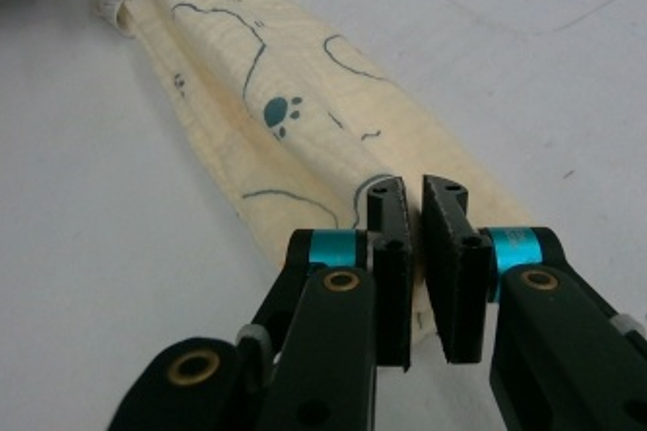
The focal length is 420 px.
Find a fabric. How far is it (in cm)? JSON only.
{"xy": [304, 127], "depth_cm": 15.3}
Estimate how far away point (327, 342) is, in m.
0.056
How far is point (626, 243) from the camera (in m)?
0.134
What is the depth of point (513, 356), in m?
0.068
